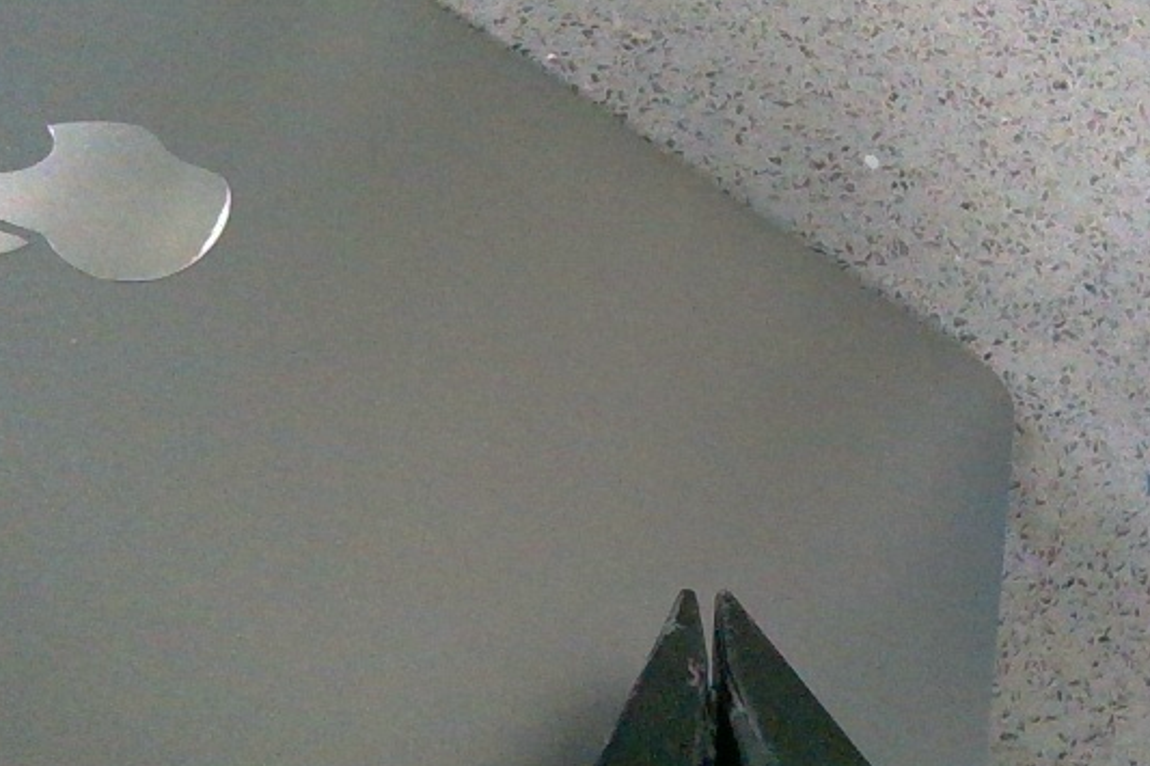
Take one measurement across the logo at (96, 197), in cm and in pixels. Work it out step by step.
Physical size ≈ 3.2 cm
Opposite edges: (61, 255), (140, 127)
Size in the image = √((140 - 61)² + (255 - 127)²) = 150 px
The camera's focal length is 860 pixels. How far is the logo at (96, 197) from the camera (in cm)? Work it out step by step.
Distance from the camera = focal length × physical size / size in the image = 860 × 3.2 / 150 = 18.3 cm
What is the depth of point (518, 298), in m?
0.182
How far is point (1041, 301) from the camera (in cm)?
21.3
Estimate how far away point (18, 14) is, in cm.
18.1
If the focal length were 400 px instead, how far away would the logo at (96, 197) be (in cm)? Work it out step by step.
Distance from the camera = focal length × physical size / size in the image = 400 × 3.2 / 150 = 8.5 cm
